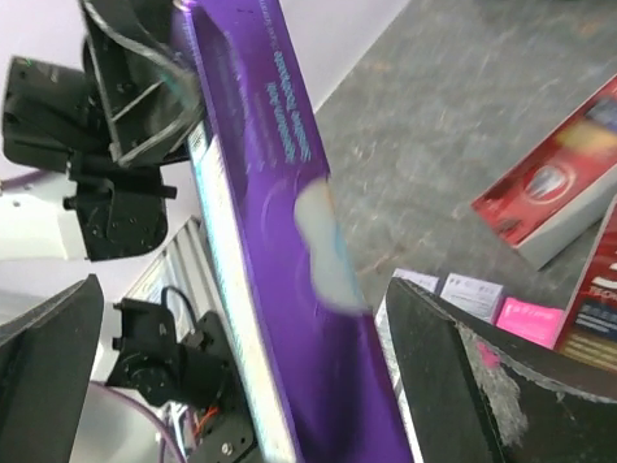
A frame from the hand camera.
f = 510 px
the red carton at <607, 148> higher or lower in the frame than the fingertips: higher
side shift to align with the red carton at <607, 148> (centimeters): 24.5 right
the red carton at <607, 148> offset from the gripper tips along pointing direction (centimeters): 17.6
